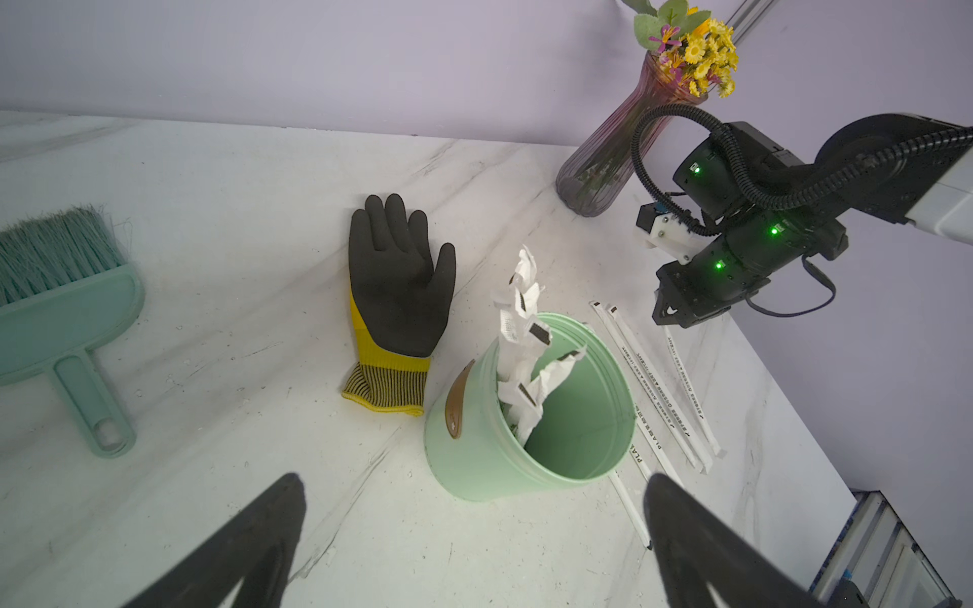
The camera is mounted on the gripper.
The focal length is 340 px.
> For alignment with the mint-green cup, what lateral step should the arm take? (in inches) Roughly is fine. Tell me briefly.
Just about 3 inches right.
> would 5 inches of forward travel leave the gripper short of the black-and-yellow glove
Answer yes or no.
Yes.
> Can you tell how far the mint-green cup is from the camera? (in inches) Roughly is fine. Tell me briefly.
That's 10 inches.
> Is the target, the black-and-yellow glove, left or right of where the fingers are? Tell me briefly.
Left, I think.
